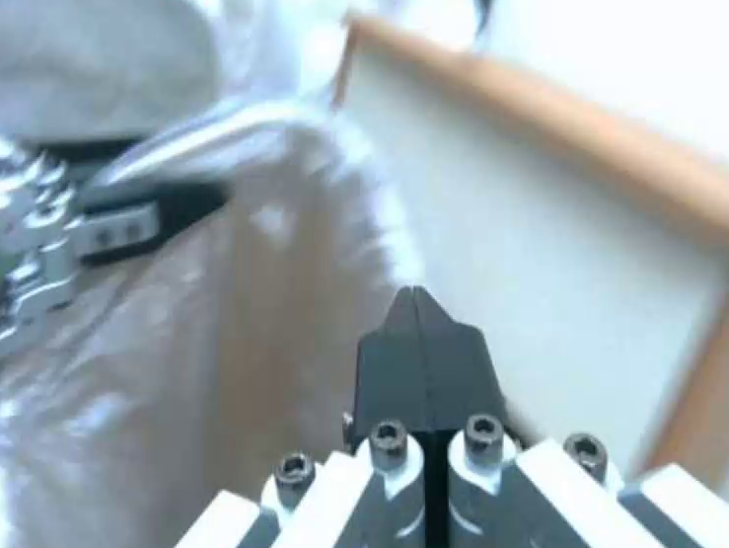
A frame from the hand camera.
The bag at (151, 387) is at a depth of nineteen centimetres.
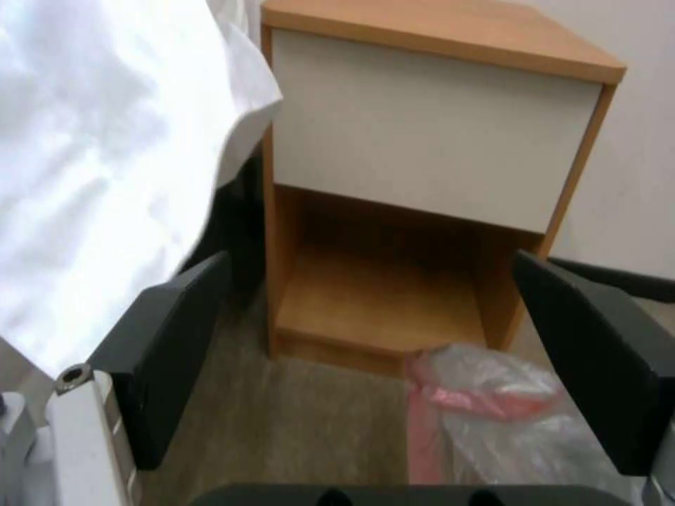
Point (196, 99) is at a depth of thirteen centimetres.
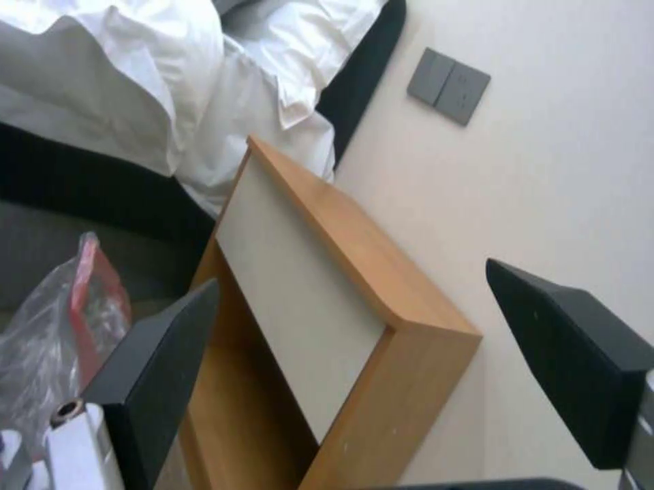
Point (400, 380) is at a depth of forty-five centimetres.
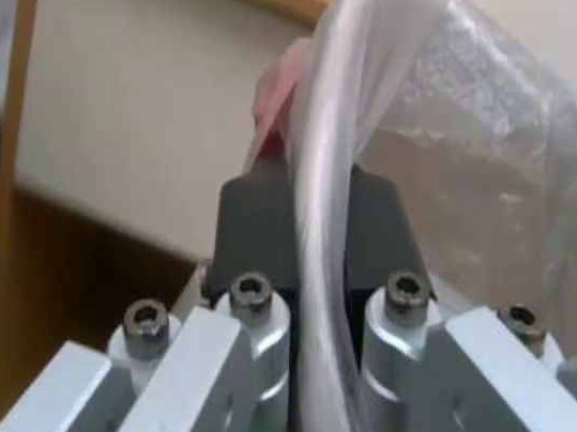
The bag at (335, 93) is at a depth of twelve centimetres.
